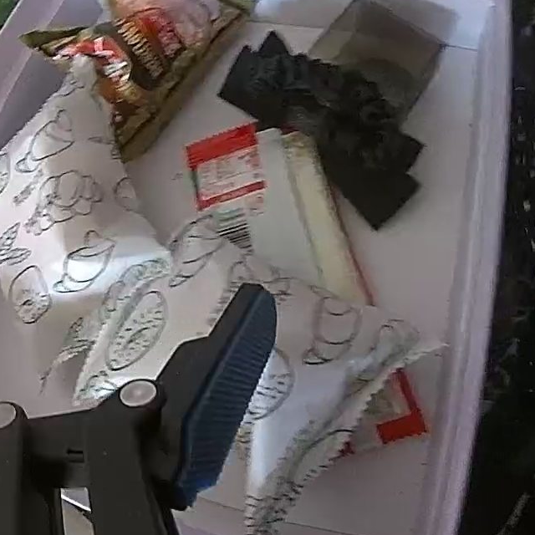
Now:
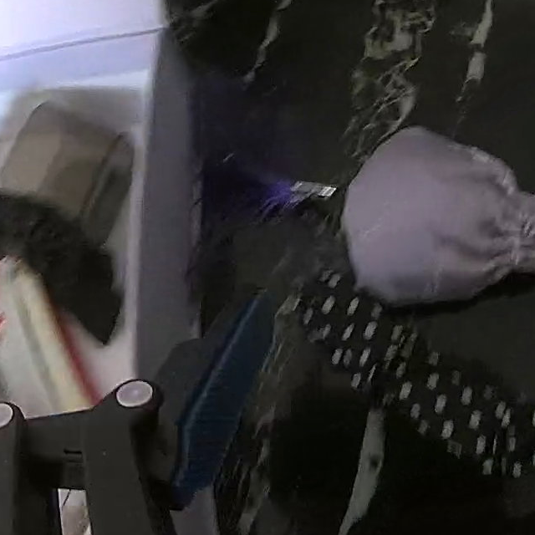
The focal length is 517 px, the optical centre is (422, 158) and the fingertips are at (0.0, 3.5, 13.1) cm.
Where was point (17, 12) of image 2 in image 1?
out of view
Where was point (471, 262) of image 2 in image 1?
out of view
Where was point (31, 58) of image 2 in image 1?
out of view
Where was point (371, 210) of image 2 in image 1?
out of view
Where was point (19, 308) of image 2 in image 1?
[291, 177]
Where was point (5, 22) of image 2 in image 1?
out of view
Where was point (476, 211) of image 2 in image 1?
out of view
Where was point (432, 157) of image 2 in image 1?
out of view
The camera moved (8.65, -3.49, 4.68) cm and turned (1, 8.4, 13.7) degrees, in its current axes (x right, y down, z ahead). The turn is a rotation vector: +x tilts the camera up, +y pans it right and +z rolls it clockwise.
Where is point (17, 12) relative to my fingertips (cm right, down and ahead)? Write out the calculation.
In image 1: out of view, so can't triangulate
Estimated depth ≈ 16.3 cm
Right of the camera ≈ -17.3 cm
Down from the camera ≈ -6.2 cm
Offset = (right, down, depth) - fingertips = (-17.3, -6.2, 16.3) - (0.0, 3.5, 13.1) = (-17.3, -9.7, 3.2) cm
If I closed now, would that point be between the fingertips? no
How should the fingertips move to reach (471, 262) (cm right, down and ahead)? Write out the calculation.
In image 1: out of view, so can't triangulate
Estimated depth ≈ 18.0 cm
Right of the camera = (x - centre x) * depth / focal length = (471 - 422) * 18.0 / 517 = 1.7 cm
Down from the camera = (y - centre y) * depth / focal length = (262 - 158) * 18.0 / 517 = 3.6 cm
Offset = (right, down, depth) - fingertips = (1.7, 3.6, 18.0) - (0.0, 3.5, 13.1) = (1.7, 0.1, 4.9) cm
If I closed now, would that point be between the fingertips? no
